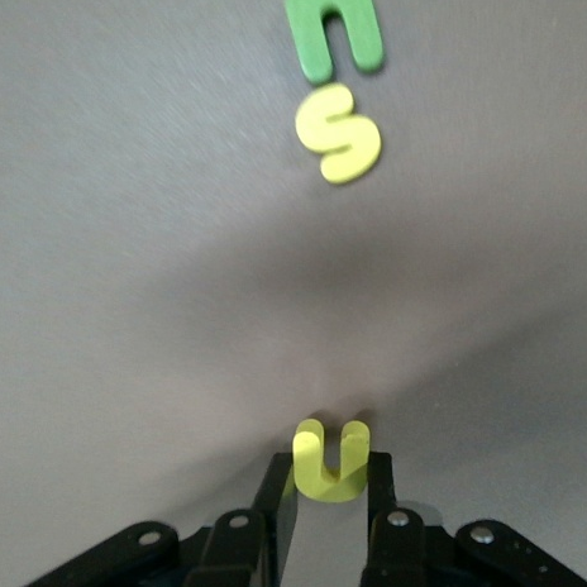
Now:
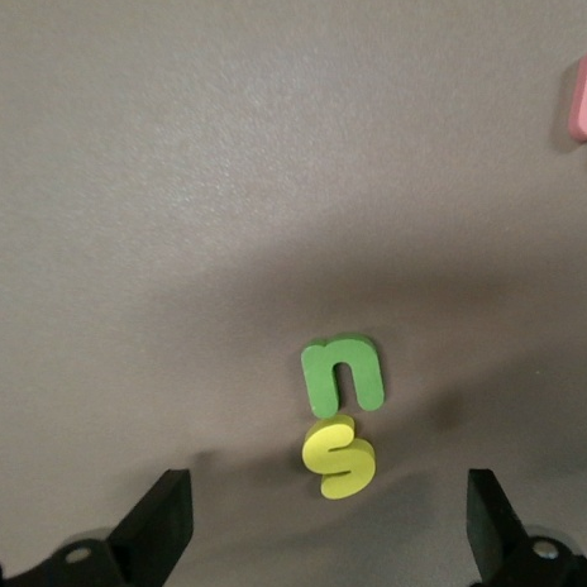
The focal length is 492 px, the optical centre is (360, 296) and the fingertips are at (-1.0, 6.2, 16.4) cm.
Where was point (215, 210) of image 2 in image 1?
out of view
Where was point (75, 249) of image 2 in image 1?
out of view
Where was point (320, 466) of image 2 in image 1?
[318, 142]
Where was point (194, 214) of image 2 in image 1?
out of view
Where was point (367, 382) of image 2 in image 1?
[361, 27]
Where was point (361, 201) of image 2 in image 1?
out of view
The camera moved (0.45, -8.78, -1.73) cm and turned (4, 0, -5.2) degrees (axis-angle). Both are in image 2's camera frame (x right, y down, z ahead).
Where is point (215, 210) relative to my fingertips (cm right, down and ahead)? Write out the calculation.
In image 1: out of view, so can't triangulate
Depth ~ 14.8 cm
Right of the camera = (x - centre x) * depth / focal length = (215 - 360) * 14.8 / 492 = -4.4 cm
Down from the camera = (y - centre y) * depth / focal length = (210 - 296) * 14.8 / 492 = -2.6 cm
Offset = (right, down, depth) - fingertips = (-4.4, -2.6, 14.8) - (-1.0, 6.2, 16.4) = (-3.4, -8.8, -1.6) cm
Is that point where the fingertips would close? no
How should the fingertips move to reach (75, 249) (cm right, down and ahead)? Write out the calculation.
In image 1: out of view, so can't triangulate
Depth ~ 14.8 cm
Right of the camera = (x - centre x) * depth / focal length = (75 - 360) * 14.8 / 492 = -8.6 cm
Down from the camera = (y - centre y) * depth / focal length = (249 - 296) * 14.8 / 492 = -1.4 cm
Offset = (right, down, depth) - fingertips = (-8.6, -1.4, 14.8) - (-1.0, 6.2, 16.4) = (-7.6, -7.6, -1.6) cm
Is that point where the fingertips would close? no
